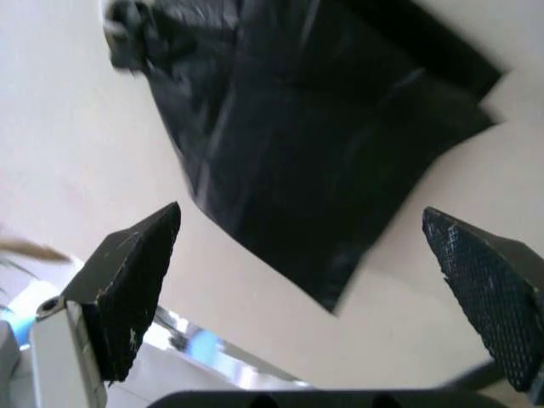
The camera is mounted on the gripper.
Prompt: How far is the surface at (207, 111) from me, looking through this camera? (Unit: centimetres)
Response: 35.2 cm

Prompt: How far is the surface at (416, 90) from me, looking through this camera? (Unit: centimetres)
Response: 28.2 cm

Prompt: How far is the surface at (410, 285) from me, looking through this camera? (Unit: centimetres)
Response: 48.9 cm

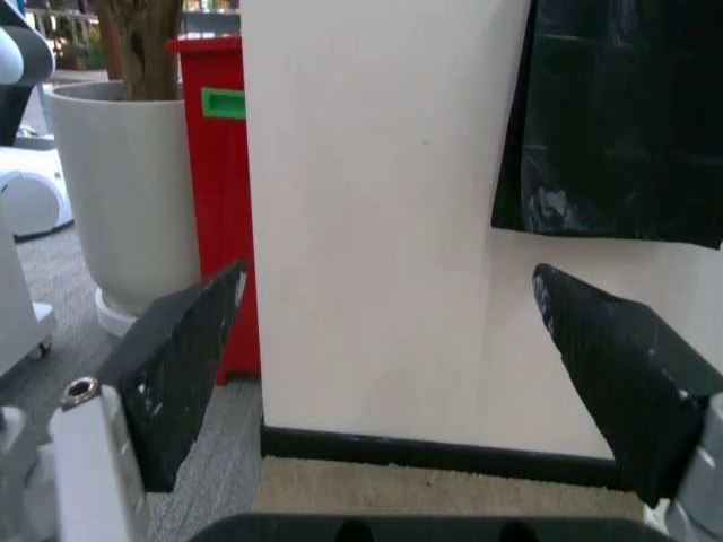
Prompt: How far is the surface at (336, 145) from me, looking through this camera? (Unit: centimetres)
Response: 56.4 cm

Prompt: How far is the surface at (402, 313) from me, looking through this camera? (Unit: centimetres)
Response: 64.9 cm

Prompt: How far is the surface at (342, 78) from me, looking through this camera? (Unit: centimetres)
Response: 53.2 cm

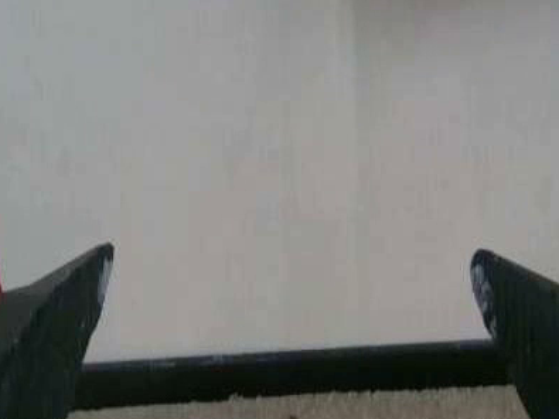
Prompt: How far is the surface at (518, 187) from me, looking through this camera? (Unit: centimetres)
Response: 50.0 cm

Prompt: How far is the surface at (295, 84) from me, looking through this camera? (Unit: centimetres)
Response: 45.4 cm

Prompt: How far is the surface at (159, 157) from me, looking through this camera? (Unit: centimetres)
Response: 47.2 cm

